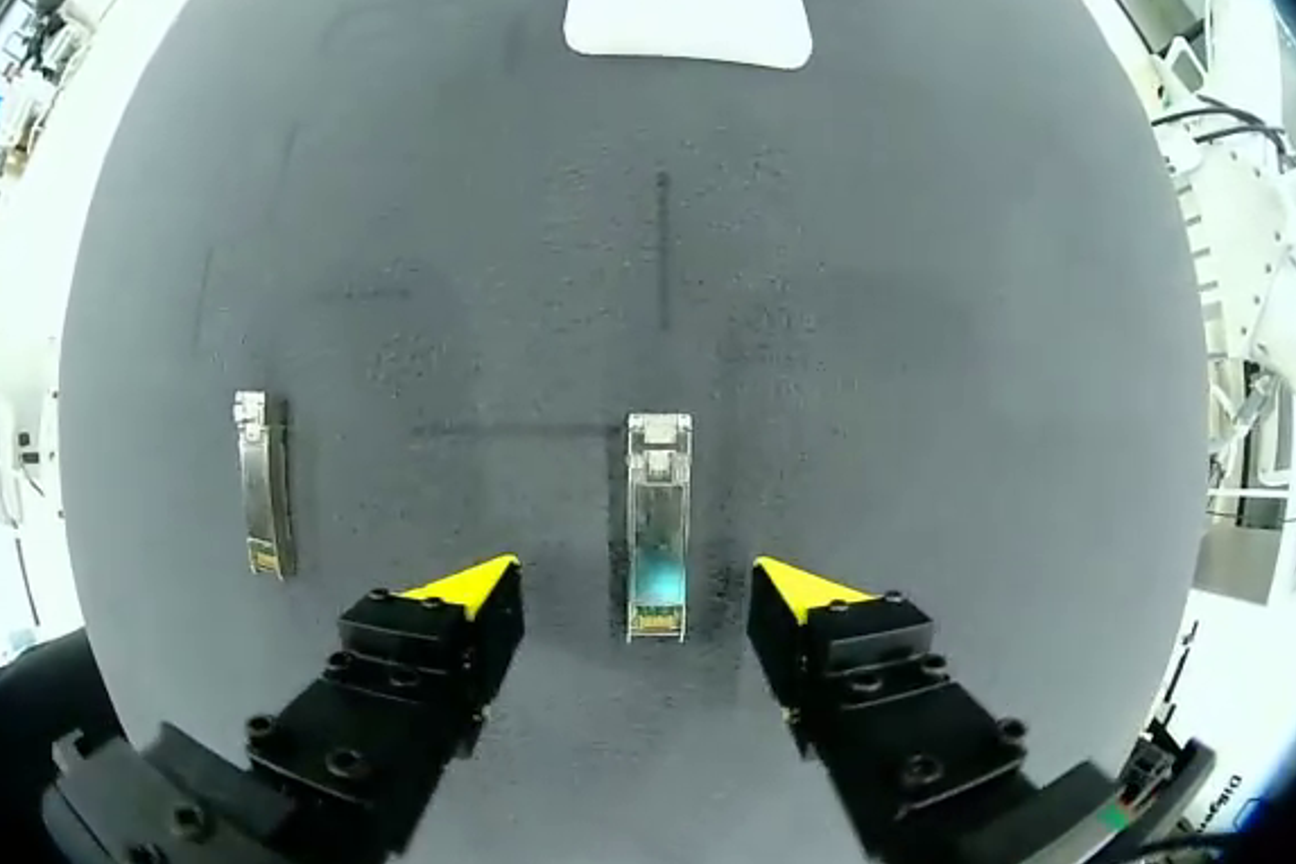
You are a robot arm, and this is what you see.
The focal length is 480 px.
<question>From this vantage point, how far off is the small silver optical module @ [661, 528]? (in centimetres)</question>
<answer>11.2 centimetres</answer>
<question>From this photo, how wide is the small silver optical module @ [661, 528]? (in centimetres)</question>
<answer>1.5 centimetres</answer>
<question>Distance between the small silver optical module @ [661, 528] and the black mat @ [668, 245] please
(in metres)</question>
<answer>0.071 metres</answer>
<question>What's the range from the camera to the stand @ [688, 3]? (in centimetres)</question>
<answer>12.0 centimetres</answer>
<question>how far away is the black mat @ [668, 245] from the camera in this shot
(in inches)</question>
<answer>4.7 inches</answer>
